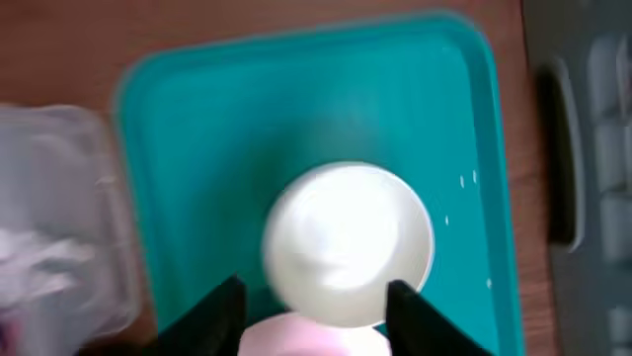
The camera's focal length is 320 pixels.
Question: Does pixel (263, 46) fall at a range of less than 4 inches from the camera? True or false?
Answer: false

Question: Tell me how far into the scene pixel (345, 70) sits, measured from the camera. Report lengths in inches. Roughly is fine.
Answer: ~11 inches

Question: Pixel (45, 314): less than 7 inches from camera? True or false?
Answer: false

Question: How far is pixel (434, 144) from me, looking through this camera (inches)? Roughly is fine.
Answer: ~11 inches

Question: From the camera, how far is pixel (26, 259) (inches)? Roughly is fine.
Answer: ~10 inches

